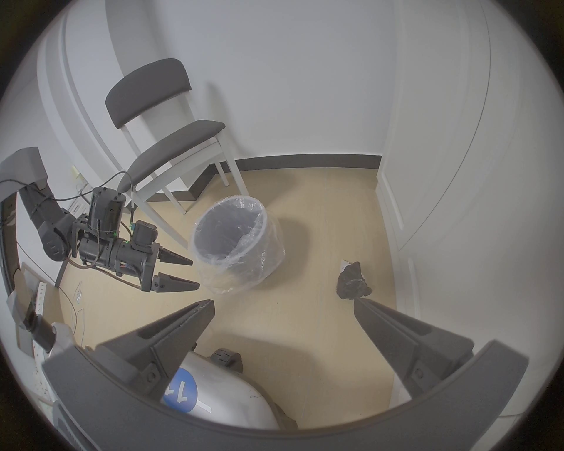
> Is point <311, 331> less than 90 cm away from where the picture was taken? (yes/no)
yes
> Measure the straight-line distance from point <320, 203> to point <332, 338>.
56.1 cm
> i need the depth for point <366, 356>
33.2 cm
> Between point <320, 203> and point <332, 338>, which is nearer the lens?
point <332, 338>
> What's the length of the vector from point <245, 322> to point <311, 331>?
22.3 cm
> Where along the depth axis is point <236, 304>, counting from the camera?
50.1 cm
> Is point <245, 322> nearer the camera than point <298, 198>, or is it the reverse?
point <245, 322>
